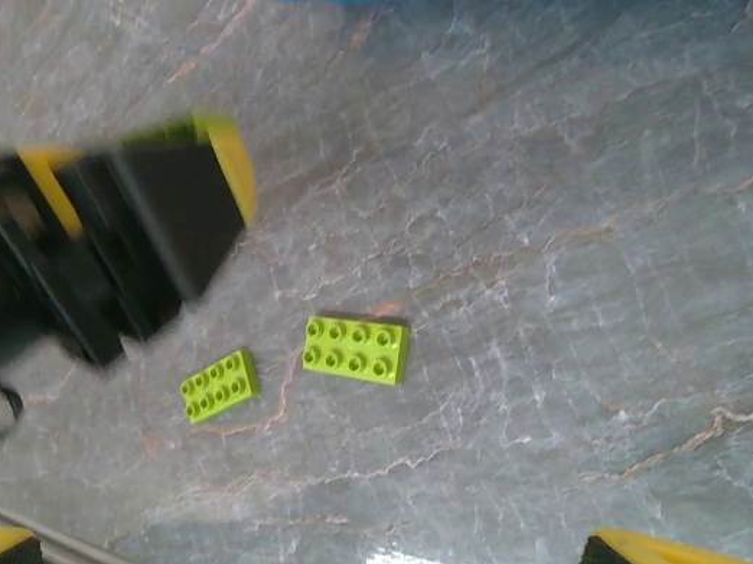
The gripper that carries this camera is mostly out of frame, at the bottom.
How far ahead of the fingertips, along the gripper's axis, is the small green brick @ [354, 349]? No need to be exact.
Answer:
Around 8 in forward.
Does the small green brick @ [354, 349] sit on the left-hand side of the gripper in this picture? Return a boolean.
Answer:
False
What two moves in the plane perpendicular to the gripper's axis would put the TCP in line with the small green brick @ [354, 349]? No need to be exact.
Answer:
Go 1 in right and 3 in down.
